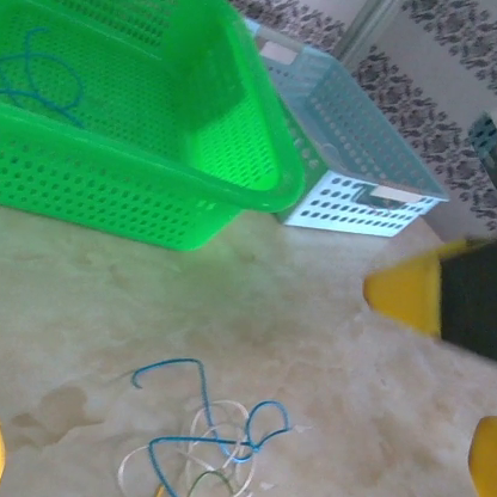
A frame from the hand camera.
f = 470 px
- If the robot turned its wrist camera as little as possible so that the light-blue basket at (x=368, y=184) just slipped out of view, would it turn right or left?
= left
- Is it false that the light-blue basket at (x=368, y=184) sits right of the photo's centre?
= no
